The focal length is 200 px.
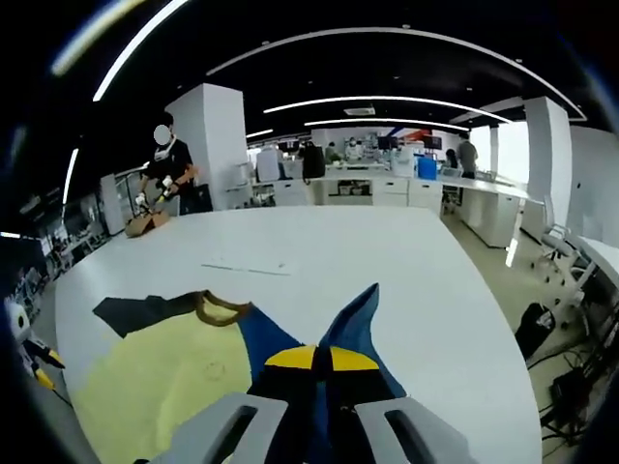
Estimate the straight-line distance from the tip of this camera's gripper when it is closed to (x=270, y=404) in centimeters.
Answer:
8.0

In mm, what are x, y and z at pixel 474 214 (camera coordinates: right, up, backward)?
(2270, 523, -2299)

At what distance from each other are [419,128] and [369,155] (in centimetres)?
197.5

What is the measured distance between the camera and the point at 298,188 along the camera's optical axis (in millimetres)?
2300

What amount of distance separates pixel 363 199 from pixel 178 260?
4069 millimetres

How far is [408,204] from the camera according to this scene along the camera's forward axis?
203.5 centimetres

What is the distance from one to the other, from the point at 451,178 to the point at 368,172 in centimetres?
121.7

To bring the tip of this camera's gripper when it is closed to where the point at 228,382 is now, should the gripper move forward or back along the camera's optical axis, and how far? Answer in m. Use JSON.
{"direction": "forward", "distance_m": 0.083}

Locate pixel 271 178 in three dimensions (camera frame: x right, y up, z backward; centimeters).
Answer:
(-57.3, 89.2, -239.0)

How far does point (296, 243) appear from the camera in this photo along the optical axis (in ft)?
2.042

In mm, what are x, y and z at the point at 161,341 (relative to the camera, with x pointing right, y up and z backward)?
(-283, -166, -263)

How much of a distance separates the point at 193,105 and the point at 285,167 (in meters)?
1.830

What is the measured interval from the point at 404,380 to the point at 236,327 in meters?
0.270

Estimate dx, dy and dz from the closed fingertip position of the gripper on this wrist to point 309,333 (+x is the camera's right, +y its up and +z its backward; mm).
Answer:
(-23, -75, -171)

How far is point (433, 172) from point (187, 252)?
7.937 feet

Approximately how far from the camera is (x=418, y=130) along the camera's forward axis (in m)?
4.803

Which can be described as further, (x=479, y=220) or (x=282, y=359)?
(x=479, y=220)

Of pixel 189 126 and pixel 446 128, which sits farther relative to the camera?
pixel 446 128

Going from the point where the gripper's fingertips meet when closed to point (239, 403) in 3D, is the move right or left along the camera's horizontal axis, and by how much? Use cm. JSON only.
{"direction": "left", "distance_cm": 3.7}

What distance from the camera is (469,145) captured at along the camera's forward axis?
2947 mm

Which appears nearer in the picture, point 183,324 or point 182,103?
point 183,324

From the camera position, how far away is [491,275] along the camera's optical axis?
1.476 meters

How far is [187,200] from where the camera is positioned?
145.5 centimetres

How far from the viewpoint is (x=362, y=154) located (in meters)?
5.256

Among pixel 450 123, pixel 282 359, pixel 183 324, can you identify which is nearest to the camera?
pixel 282 359

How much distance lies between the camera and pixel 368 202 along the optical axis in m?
4.031

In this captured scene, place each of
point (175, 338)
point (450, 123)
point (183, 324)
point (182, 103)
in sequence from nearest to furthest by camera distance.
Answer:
point (175, 338), point (183, 324), point (182, 103), point (450, 123)
